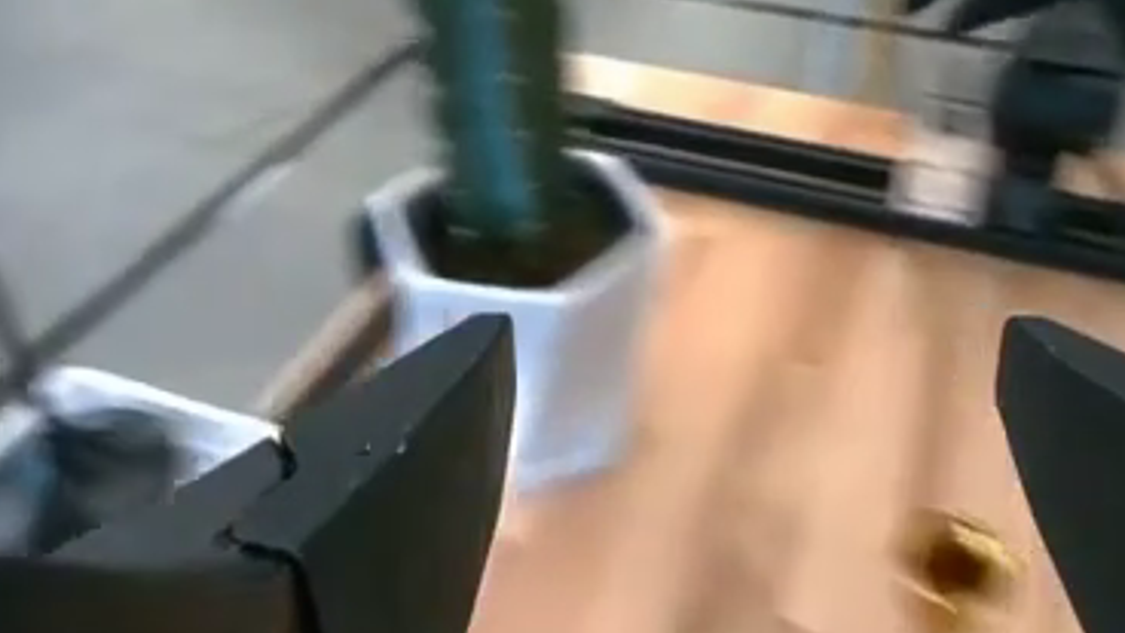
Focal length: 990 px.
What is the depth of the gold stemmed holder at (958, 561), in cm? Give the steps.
Actual size ≈ 2.8 cm
Edges: (902, 565), (995, 612)
Size in the image = √((995 − 902)² + (612 − 565)²) = 104 px
Depth = focal length × actual size ÷ size in the image = 990 × 2.8 ÷ 104 = 26.7 cm
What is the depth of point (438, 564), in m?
0.08
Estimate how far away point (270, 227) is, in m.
2.09
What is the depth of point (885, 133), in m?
0.82
